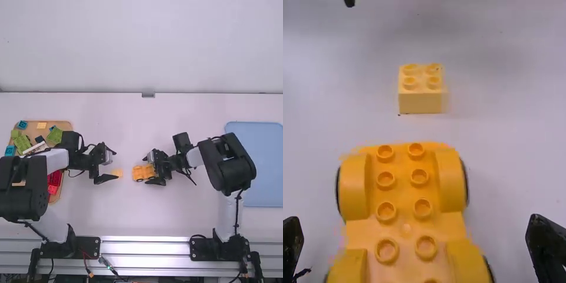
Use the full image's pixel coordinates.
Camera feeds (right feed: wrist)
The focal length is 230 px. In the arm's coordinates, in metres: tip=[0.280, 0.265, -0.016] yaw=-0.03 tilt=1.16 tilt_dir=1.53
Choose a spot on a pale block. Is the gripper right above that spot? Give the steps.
Pale block: pixel (421, 89)
Spot straight below the gripper: (415, 230)
Gap right in the image ≈ 0.006 m
Gap up in the image ≈ 0.094 m
Image right, in the arm's axes = (cos(yaw), sin(yaw)) = (cos(-0.03), sin(-0.03)) = (1.000, -0.030)
Image up, in the arm's axes = (-sin(yaw), cos(yaw)) = (0.030, 1.000)
Move = gap right × image right + gap up × image up = 0.006 × (1.000, -0.030) + 0.094 × (0.030, 1.000) = (0.009, 0.094) m
Goal = tip + move = (0.280, 0.265) + (0.009, 0.094) = (0.289, 0.359) m
Distance to move = √(0.009² + 0.094²) = 0.094 m
Lined up (within 0.02 m)? 0.094 ≥ 0.02, so no
